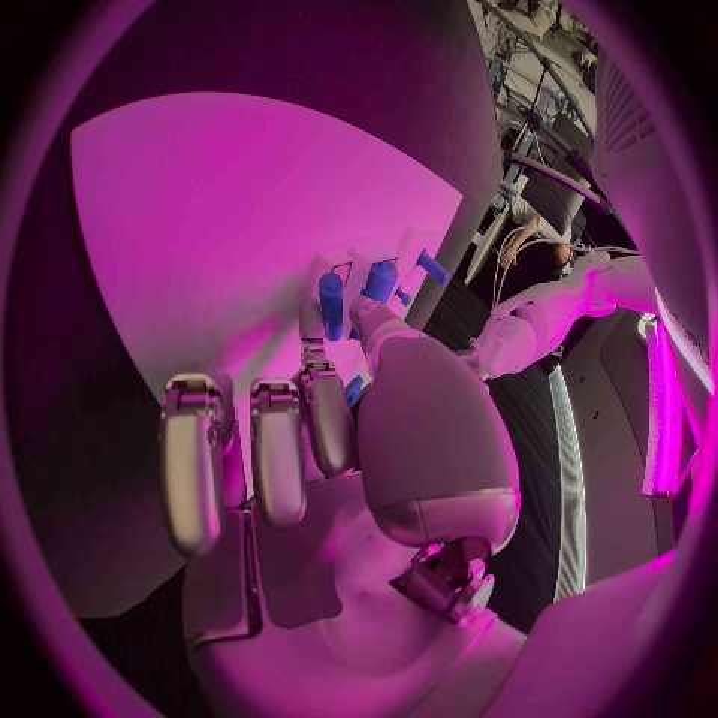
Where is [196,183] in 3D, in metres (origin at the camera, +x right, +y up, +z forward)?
(-0.054, 0.048, 0.046)

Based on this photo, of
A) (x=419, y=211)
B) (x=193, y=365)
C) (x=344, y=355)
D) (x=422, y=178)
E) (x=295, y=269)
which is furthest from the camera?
(x=344, y=355)

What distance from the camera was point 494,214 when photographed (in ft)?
4.10

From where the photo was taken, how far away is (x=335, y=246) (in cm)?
12.2

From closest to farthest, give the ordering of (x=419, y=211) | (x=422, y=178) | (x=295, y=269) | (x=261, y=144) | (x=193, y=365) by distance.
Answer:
(x=261, y=144) < (x=193, y=365) < (x=295, y=269) < (x=422, y=178) < (x=419, y=211)

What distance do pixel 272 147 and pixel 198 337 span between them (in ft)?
0.25

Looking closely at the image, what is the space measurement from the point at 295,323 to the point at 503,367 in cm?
34.3

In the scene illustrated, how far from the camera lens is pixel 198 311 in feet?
0.24

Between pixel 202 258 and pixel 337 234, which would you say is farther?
pixel 337 234

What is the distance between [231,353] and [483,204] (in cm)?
59.2

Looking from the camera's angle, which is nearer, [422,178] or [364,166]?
[364,166]

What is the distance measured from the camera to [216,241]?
65 mm

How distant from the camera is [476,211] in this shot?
38.0 centimetres

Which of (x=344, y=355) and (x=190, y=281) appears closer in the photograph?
(x=190, y=281)

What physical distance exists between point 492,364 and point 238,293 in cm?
36.9

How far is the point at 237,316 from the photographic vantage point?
94 millimetres

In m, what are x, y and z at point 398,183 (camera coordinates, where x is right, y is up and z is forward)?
(0.034, 0.106, 0.128)

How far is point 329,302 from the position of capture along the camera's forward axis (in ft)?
0.37

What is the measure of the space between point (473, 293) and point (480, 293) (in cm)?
9.0

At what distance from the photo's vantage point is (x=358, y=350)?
0.920ft

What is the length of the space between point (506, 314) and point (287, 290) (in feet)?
1.23

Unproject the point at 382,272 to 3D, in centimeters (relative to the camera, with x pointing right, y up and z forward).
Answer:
(2.1, 4.9, 13.9)

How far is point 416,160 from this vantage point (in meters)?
0.13
